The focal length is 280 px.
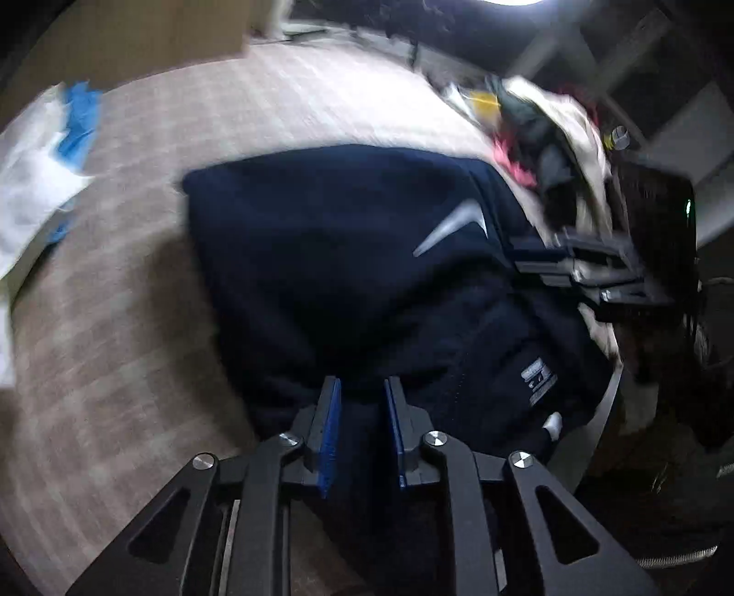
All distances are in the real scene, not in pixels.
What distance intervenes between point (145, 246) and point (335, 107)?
0.778ft

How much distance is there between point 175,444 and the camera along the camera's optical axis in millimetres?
113

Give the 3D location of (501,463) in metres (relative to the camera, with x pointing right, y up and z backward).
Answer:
(0.039, -0.045, -0.064)

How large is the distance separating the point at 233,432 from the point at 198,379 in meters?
0.03

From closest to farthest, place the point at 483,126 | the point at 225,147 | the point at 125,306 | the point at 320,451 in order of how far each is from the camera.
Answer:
the point at 320,451 → the point at 125,306 → the point at 225,147 → the point at 483,126

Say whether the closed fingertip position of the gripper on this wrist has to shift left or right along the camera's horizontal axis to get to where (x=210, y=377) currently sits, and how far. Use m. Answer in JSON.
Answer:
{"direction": "left", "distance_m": 0.083}

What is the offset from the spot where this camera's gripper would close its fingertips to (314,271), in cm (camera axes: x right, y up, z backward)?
(-2.4, 5.3, -0.7)

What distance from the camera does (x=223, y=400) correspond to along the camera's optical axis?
131mm

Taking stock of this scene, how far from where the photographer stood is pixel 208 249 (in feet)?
0.42

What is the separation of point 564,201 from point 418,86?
29.2cm

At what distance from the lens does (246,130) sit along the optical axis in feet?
0.65

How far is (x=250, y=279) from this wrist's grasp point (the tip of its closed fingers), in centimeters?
7.4

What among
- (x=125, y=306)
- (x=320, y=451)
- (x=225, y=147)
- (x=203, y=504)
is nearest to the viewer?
(x=203, y=504)

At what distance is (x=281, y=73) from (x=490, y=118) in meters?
0.32

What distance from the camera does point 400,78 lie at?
13.56 inches

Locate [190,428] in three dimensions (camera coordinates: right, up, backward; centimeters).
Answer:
(-9.3, -6.5, -11.9)

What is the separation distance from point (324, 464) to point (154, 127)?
29.9 cm

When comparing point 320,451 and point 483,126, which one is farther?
point 483,126

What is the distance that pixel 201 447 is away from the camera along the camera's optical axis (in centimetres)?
11.7

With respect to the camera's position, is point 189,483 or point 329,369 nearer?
point 189,483

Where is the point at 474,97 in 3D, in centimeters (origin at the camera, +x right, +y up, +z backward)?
(18.5, 35.1, -34.8)

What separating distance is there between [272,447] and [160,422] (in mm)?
98

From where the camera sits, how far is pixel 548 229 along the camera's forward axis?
0.963 feet

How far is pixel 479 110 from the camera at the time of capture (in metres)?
0.35

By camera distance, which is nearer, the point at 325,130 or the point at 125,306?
the point at 125,306

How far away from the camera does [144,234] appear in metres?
0.14

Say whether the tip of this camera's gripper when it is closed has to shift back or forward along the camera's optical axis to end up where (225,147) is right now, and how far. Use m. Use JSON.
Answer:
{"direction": "forward", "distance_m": 0.055}
